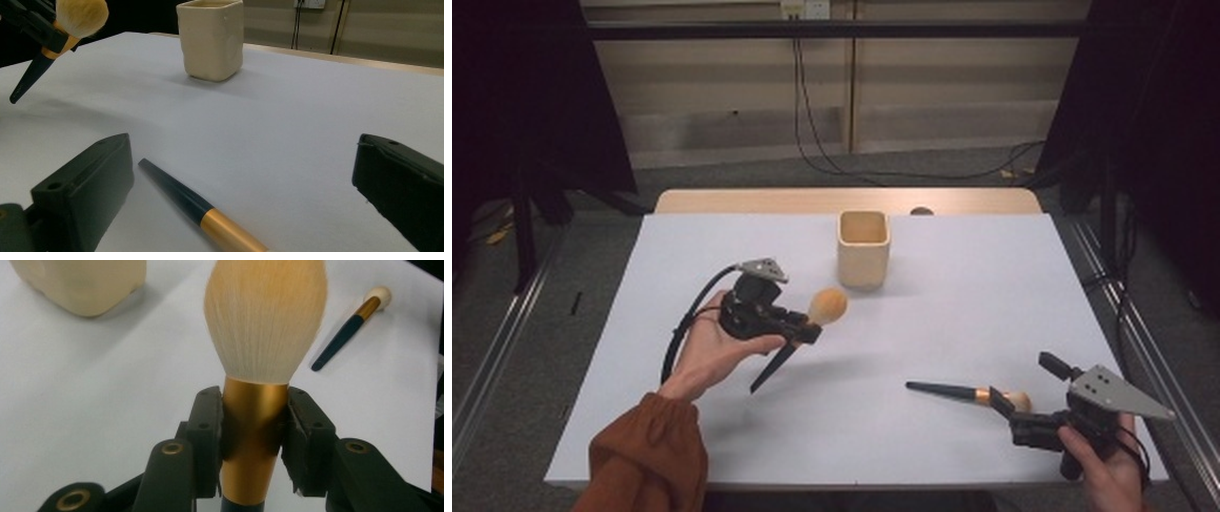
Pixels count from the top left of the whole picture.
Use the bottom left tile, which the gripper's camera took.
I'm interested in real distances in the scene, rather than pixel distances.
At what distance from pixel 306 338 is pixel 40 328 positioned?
212 mm

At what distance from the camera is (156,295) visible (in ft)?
0.813

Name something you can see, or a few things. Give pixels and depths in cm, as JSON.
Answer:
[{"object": "large brush", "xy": [261, 339], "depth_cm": 7.0}]

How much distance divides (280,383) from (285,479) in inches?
5.25

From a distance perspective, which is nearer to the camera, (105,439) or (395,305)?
(105,439)

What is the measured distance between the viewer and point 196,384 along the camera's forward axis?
0.210 metres

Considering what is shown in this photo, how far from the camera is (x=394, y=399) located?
25.7 cm

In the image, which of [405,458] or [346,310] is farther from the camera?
[346,310]

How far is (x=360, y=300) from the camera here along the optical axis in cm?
33.2

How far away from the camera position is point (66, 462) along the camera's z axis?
15.9 centimetres

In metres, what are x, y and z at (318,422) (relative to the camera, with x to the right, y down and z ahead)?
(0.026, 0.010, 0.067)

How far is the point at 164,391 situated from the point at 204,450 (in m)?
0.137

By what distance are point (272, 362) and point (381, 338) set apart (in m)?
0.295

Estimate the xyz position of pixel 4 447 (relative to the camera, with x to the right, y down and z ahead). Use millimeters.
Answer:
(-133, 37, 155)

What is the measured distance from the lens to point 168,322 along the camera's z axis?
0.235m

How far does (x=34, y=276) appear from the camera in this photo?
7.42 inches

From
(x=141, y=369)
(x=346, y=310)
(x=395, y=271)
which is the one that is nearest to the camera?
(x=141, y=369)

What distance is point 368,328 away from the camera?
1.004ft
